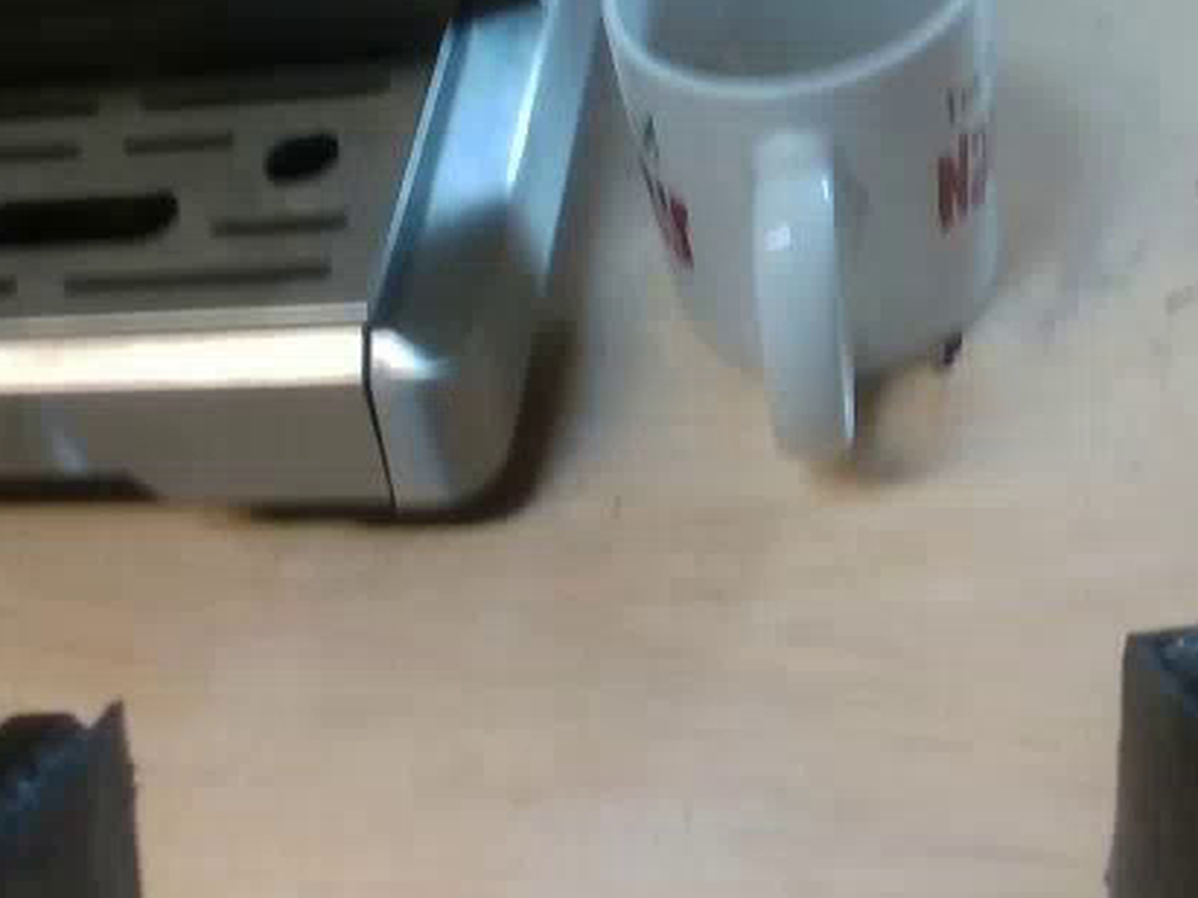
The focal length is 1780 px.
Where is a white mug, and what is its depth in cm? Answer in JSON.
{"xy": [797, 1], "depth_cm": 42.0}
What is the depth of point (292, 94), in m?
0.45
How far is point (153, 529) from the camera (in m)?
0.44
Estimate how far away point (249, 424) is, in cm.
40.0
